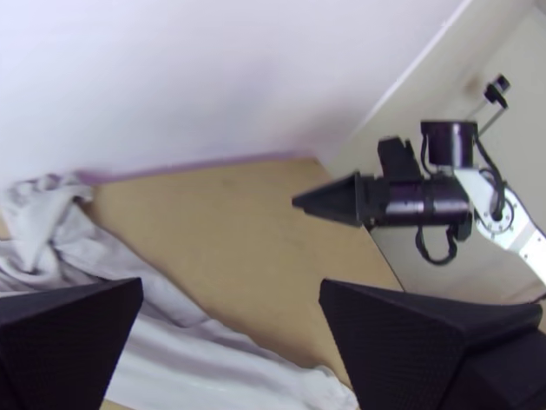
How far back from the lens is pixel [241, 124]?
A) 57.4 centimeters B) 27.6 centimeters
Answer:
A)
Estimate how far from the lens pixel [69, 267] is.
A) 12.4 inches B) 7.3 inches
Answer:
A)
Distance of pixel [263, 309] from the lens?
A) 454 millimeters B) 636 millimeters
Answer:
A)
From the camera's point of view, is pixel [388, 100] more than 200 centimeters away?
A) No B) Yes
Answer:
A)
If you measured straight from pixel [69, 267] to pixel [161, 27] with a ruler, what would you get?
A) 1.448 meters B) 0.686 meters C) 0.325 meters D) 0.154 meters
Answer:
C)
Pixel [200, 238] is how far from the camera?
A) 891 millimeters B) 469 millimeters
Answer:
B)
